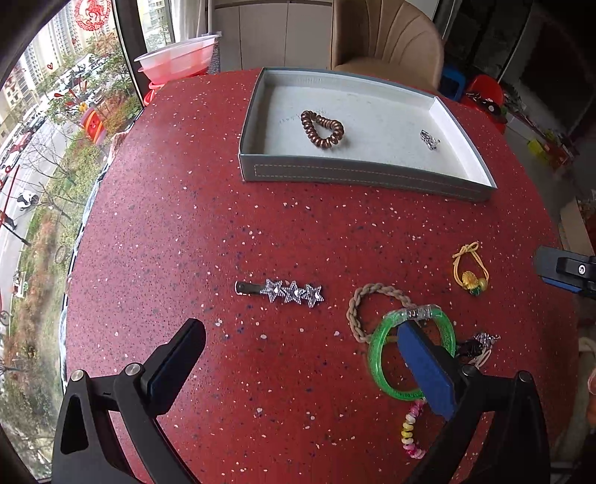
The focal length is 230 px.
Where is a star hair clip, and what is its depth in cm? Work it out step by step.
Position in the image: (283, 291)
Edges: (234, 285), (323, 297)
Span in the image = √((323 − 234)² + (297 − 285)²) = 90 px
True span ≈ 6.4 cm
Depth = focal length × true span ÷ span in the image = 230 × 6.4 ÷ 90 = 16.4 cm
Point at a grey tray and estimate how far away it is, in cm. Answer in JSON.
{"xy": [358, 175], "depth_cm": 19.4}
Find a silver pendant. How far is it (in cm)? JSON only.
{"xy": [429, 139], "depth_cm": 24.7}
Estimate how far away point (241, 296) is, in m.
0.162
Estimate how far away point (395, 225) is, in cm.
19.7
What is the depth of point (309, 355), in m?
0.150
